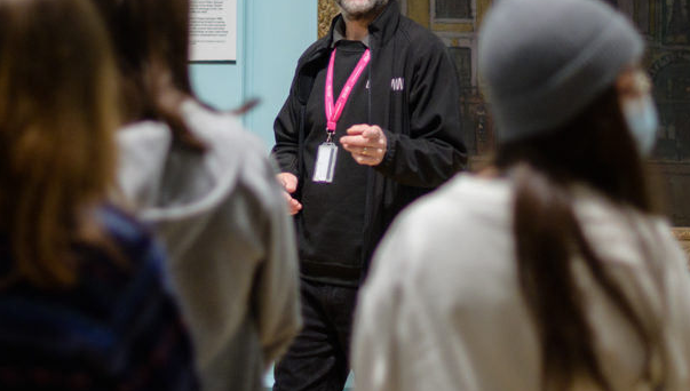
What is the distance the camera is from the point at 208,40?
5.34m

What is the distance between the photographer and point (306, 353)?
429 centimetres

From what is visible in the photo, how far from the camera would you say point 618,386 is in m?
1.77

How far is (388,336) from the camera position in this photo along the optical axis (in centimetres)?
188

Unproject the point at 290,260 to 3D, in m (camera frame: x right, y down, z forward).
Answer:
(-0.10, 0.12, 2.19)

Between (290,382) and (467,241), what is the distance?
261 centimetres

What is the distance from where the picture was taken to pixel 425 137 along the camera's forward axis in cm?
433

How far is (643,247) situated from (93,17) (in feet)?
2.80

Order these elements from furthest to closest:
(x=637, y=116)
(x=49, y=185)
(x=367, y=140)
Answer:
(x=367, y=140) > (x=637, y=116) > (x=49, y=185)

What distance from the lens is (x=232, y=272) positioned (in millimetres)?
2100

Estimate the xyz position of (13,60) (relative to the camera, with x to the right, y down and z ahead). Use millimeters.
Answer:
(-440, -180, 1607)

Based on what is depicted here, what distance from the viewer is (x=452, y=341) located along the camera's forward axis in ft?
5.91

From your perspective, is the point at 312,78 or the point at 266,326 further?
the point at 312,78

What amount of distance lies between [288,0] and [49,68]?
12.5ft

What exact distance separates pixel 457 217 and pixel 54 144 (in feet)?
1.92

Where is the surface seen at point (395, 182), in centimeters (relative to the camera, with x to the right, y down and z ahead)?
(18, -5, 434)

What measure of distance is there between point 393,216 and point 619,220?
258cm

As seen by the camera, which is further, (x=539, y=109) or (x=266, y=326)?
(x=266, y=326)

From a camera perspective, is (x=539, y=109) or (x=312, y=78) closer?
(x=539, y=109)

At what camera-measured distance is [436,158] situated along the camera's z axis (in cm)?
416

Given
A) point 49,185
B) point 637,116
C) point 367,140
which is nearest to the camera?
point 49,185

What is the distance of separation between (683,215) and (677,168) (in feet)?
0.69

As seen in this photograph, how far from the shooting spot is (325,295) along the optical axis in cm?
429
